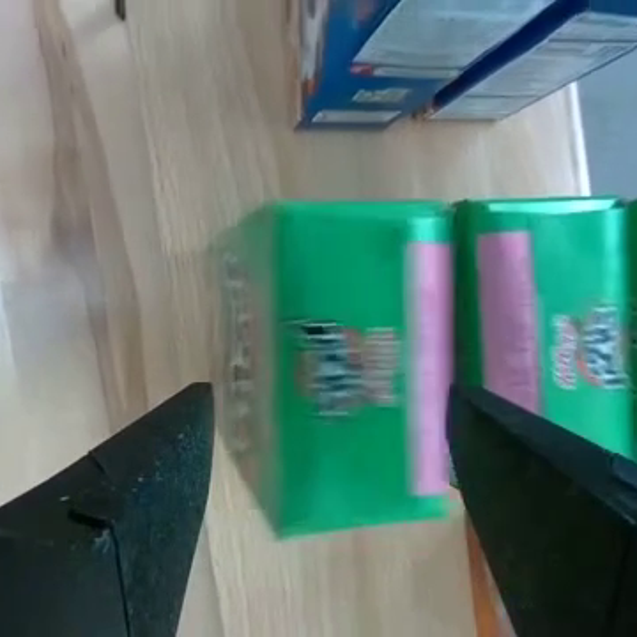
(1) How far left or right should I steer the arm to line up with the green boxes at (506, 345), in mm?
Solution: 39 millimeters right
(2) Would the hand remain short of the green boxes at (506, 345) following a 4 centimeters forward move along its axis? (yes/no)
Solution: no
